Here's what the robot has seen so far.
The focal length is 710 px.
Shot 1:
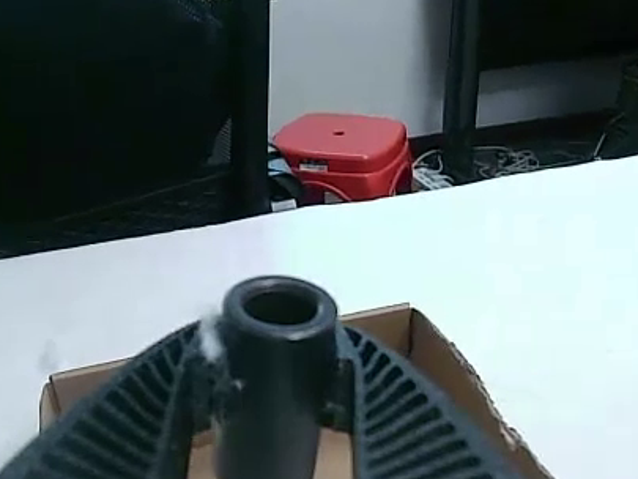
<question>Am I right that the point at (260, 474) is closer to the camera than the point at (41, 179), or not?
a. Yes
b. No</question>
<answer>a</answer>
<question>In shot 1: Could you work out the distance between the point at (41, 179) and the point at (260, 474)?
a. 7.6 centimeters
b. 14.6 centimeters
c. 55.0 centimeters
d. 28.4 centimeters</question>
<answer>c</answer>
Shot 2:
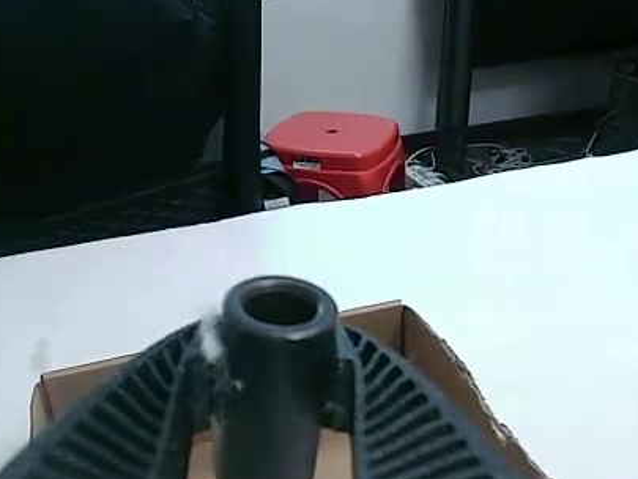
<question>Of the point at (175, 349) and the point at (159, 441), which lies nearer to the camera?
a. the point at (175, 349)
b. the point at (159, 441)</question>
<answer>b</answer>
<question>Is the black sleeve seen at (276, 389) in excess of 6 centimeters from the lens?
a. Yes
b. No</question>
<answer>a</answer>
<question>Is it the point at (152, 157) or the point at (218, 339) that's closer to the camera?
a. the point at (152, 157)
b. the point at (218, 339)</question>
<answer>b</answer>
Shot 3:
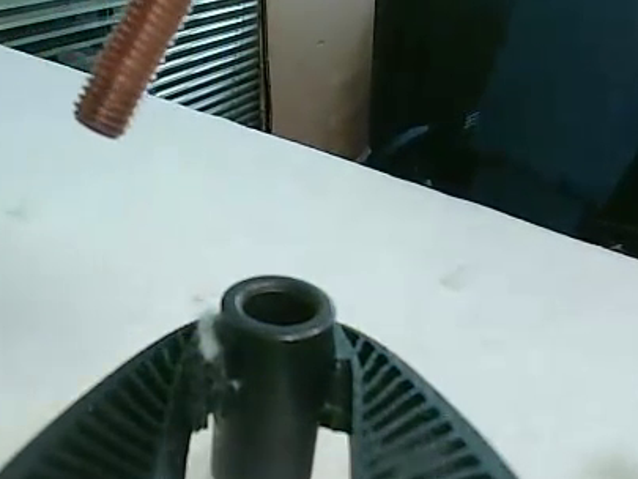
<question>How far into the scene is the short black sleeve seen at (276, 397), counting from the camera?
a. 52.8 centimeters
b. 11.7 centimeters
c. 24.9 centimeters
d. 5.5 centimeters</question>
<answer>b</answer>
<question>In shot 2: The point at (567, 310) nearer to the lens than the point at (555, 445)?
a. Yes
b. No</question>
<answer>b</answer>
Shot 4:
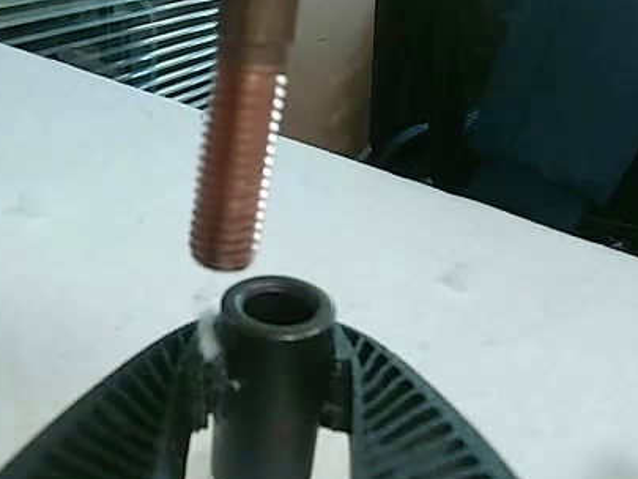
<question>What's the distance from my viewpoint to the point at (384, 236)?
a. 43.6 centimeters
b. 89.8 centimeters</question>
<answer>a</answer>
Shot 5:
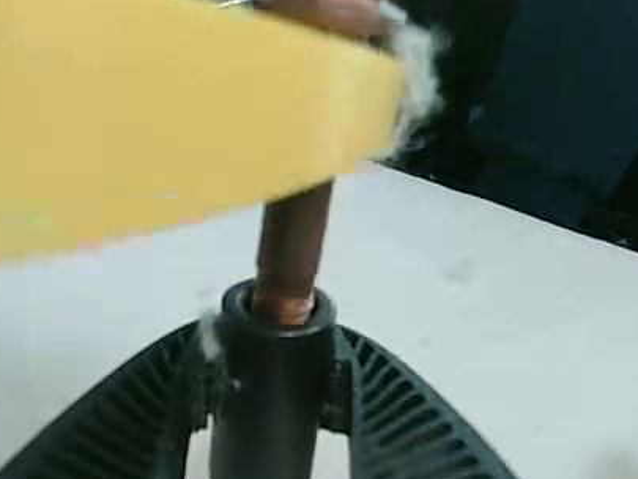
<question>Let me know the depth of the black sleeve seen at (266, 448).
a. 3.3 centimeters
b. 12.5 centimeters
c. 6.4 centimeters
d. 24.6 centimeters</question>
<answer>b</answer>
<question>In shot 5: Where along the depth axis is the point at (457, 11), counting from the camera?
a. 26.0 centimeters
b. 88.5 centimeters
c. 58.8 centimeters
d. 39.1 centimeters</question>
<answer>c</answer>
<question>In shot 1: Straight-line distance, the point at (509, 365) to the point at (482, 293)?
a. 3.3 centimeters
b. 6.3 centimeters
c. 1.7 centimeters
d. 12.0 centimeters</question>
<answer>b</answer>
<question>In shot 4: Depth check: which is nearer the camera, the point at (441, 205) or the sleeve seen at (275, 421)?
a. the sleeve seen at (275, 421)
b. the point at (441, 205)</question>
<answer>a</answer>
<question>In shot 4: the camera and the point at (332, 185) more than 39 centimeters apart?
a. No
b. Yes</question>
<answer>b</answer>
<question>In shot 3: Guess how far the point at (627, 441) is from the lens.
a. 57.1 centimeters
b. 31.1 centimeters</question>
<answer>b</answer>
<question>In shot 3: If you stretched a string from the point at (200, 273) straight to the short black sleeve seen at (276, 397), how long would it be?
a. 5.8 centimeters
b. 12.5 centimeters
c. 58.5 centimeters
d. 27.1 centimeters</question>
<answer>d</answer>
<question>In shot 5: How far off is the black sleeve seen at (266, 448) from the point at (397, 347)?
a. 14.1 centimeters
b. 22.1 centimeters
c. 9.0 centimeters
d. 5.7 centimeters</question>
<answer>b</answer>
